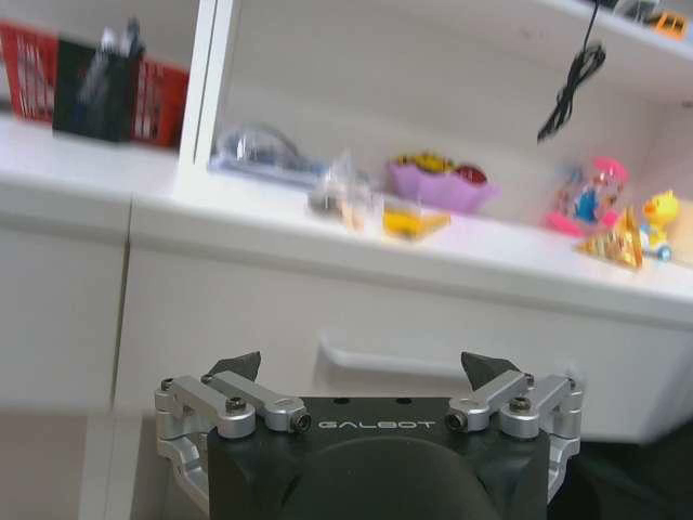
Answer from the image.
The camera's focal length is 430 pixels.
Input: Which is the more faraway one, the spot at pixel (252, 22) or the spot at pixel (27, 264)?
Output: The spot at pixel (252, 22).
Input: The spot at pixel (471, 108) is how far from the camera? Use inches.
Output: Approximately 32.2 inches.
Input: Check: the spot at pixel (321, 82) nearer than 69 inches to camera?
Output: Yes.
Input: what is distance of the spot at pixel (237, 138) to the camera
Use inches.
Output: Approximately 22.9 inches.
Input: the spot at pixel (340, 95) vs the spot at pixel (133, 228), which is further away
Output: The spot at pixel (340, 95).
